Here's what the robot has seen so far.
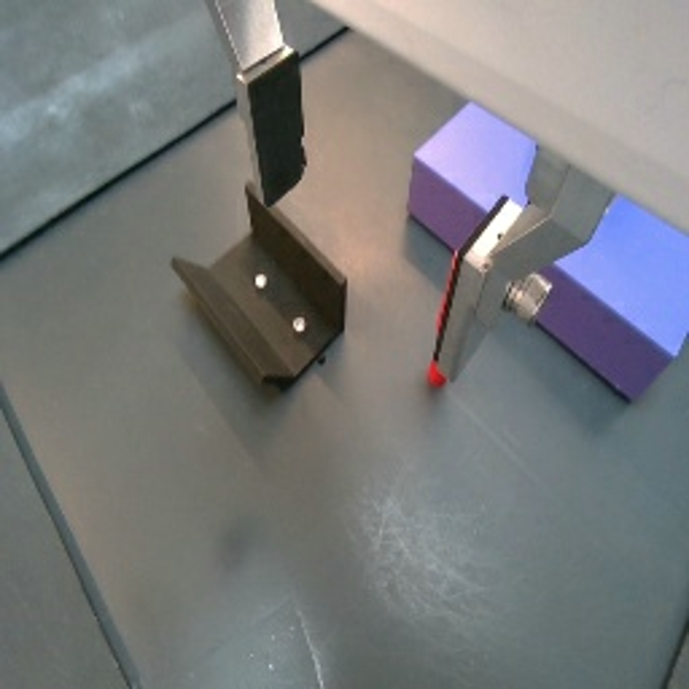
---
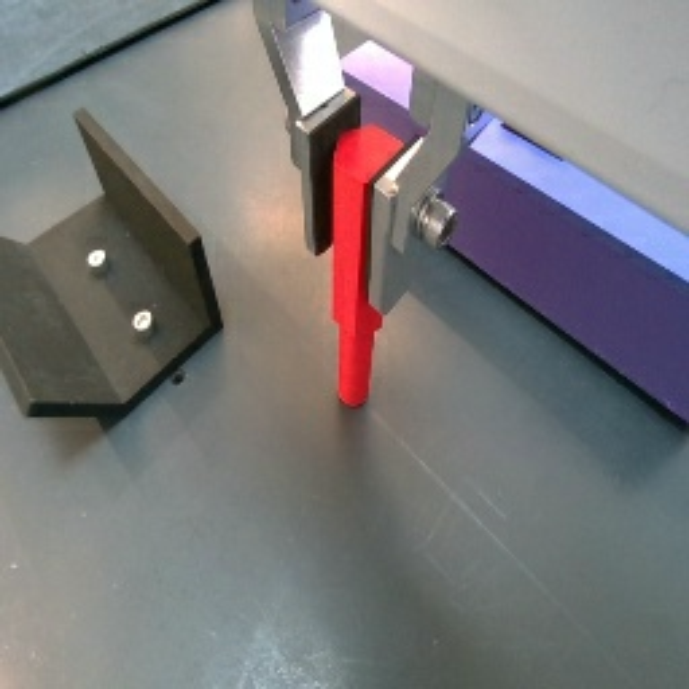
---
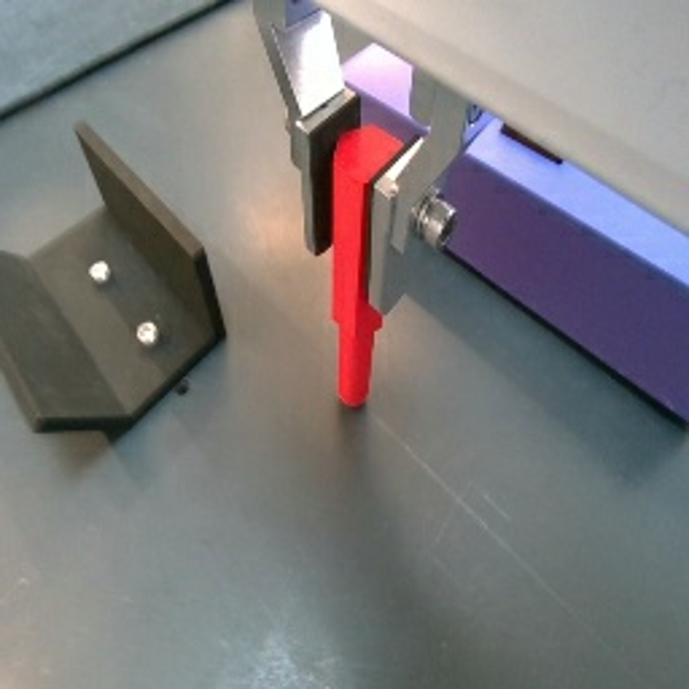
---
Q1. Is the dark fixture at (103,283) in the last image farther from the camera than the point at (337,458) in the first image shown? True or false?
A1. False

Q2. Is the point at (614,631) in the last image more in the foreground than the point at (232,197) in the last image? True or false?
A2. True

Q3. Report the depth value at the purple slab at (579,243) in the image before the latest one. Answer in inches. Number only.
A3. 7.3

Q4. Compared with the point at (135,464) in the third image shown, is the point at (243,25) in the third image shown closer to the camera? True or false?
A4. False

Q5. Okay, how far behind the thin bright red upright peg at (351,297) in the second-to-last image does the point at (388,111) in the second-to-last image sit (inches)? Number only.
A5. 2.9

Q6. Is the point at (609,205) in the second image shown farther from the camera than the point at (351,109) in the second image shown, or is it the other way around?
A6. point at (609,205) in the second image shown

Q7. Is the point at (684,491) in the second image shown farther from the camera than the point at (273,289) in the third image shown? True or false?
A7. False

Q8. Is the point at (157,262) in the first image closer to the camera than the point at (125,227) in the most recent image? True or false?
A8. False

